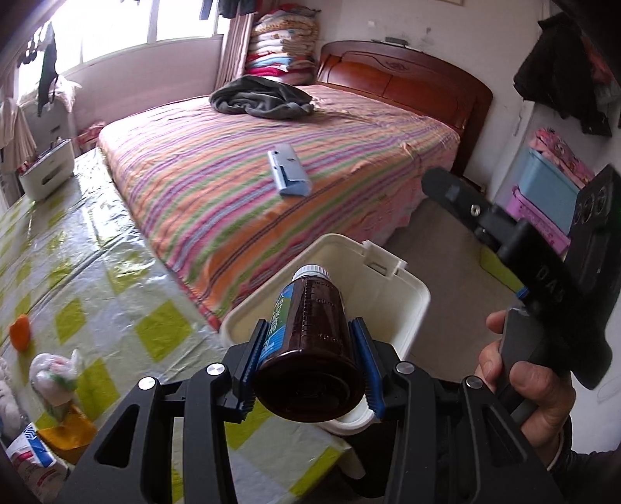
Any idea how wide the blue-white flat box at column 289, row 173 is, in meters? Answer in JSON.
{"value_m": 0.054}

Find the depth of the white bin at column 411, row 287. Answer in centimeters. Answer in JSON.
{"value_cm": 30.1}

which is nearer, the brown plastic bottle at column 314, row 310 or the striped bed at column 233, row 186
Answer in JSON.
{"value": "brown plastic bottle"}

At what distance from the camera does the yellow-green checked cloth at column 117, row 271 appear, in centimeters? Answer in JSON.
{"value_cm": 24.6}

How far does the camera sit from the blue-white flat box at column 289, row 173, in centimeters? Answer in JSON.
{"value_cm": 37.4}

